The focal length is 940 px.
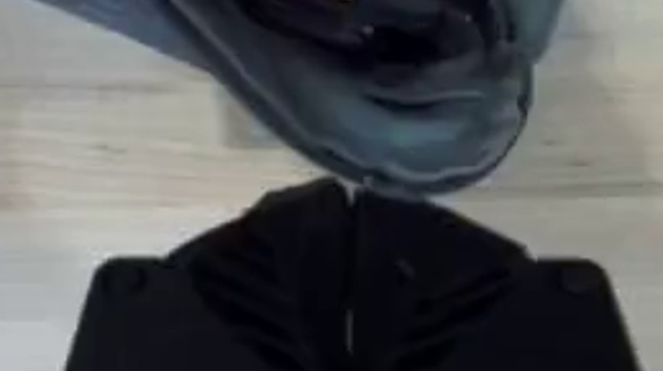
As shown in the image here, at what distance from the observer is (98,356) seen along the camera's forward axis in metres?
0.129

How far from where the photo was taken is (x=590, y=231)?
33.5 cm

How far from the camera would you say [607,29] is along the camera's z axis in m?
0.300

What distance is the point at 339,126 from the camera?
0.232m

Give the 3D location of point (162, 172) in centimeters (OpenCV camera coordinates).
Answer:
(-5.7, -0.5, 31.6)

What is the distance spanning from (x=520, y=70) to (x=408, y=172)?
56 millimetres

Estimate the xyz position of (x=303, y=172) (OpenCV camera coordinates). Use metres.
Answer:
(-0.009, -0.005, 0.319)

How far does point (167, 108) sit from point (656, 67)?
0.162m

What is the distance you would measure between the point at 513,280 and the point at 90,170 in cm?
20.3

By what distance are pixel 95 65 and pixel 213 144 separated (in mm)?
46

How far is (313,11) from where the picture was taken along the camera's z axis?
0.263 meters

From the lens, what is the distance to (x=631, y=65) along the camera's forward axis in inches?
12.07

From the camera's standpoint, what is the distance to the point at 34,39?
0.292 meters

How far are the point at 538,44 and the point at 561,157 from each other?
0.068 meters

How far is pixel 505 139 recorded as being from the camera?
0.250 m

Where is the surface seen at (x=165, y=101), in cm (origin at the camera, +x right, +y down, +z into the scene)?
(-5.4, -2.8, 30.4)

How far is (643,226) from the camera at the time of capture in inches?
13.22
